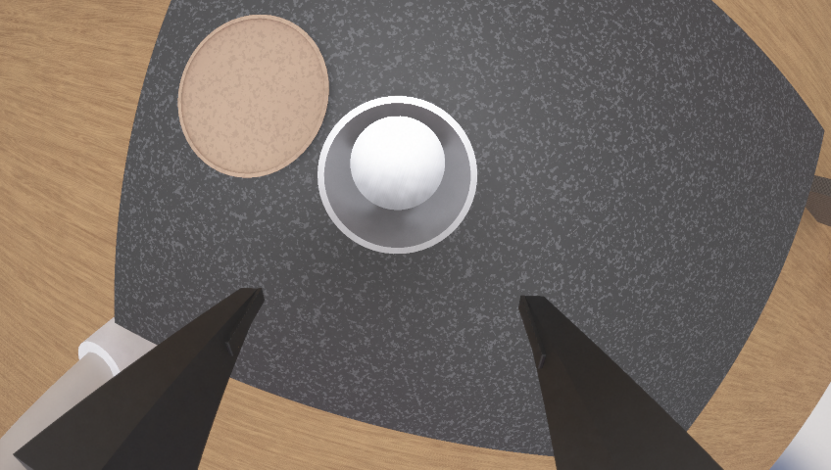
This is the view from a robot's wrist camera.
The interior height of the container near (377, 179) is 10.2 cm.
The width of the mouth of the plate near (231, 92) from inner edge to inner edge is 15.1 cm.
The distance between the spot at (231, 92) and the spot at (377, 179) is 17.0 cm.
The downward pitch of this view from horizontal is 74°.
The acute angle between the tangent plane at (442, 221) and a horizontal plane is 89°.
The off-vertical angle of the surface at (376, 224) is 3°.
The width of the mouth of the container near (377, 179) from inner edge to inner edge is 9.9 cm.
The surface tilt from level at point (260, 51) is 0°.
